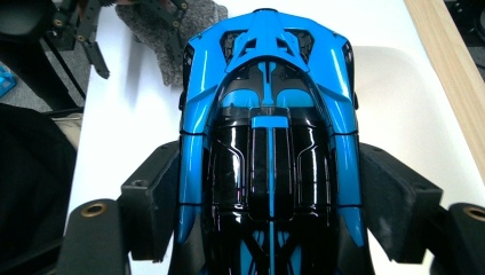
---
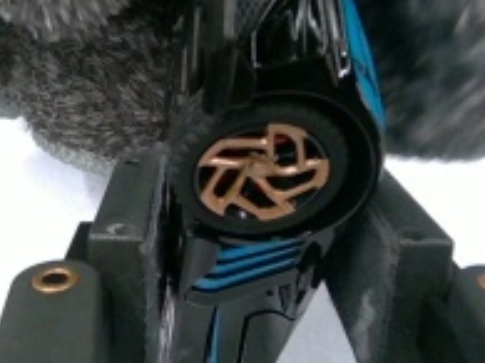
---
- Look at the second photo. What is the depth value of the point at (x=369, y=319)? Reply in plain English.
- 8.2 cm or so.
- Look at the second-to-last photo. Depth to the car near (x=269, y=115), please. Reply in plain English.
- Approximately 8.5 cm.
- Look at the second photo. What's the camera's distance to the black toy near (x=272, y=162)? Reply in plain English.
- 7.5 cm, roughly.
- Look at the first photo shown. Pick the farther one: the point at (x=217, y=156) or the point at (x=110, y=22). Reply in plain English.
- It's the point at (x=110, y=22).
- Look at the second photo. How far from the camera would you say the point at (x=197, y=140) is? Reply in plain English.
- 7.3 cm.
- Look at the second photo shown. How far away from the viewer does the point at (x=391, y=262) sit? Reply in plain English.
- It's 7.4 cm away.
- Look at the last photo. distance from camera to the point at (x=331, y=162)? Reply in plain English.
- Roughly 7.5 cm.
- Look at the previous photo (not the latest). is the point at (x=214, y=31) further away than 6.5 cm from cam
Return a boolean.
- true
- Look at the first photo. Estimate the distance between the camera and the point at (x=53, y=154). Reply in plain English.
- Estimated at 38.7 cm.
